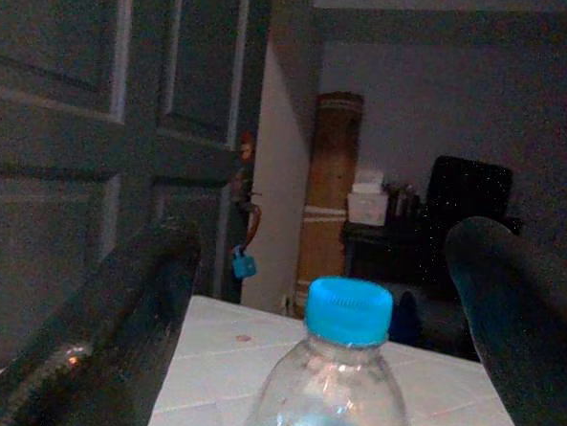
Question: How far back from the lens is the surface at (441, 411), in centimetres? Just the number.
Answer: 44.4

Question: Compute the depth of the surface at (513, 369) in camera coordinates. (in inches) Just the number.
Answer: 2.9

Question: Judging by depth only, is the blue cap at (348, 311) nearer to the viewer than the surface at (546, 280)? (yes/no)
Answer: no

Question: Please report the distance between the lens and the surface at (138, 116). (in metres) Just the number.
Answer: 0.586

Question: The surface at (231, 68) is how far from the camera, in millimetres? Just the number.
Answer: 807

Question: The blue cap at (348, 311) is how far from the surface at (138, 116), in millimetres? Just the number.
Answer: 552

